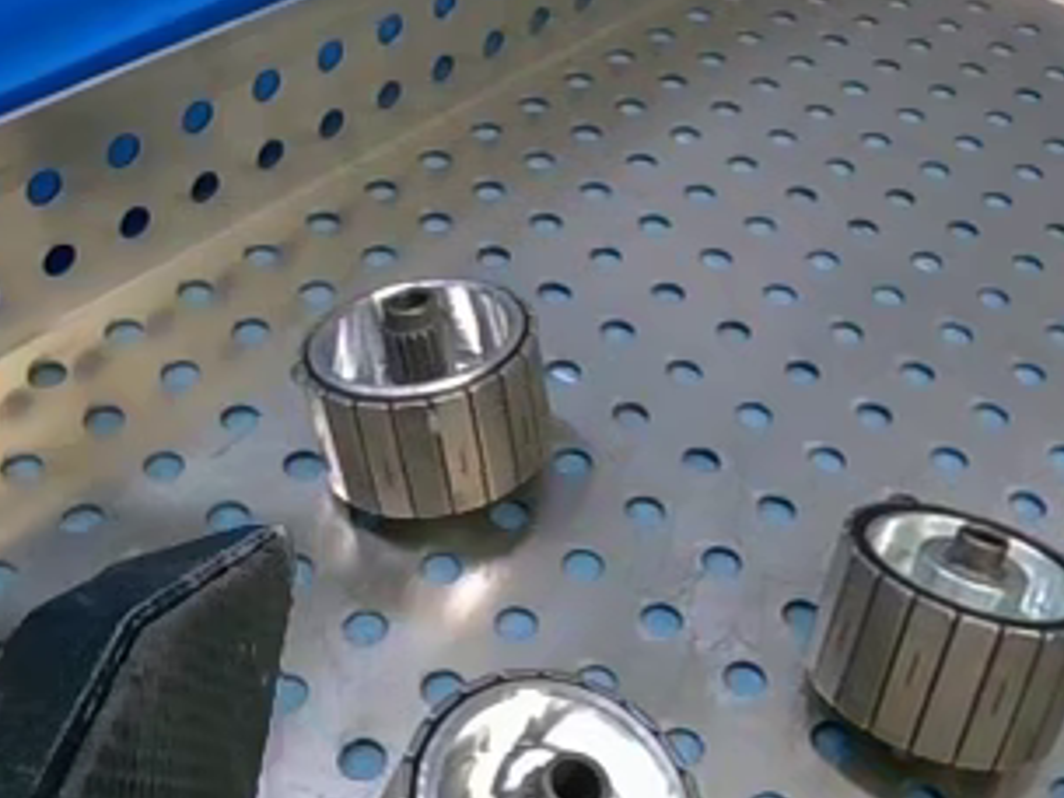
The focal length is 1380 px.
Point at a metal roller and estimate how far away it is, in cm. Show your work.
Location: (957, 624)
Edges: (914, 757), (987, 520)
Apparent span = sqrt((987 - 914)**2 + (757 - 520)**2) = 248 px
True span ~ 3.3 cm
Depth = focal length * true span / apparent span = 1380 * 3.3 / 248 = 18.4 cm
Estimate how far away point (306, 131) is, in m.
0.266
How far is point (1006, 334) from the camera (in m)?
0.263
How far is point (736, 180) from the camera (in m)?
0.292
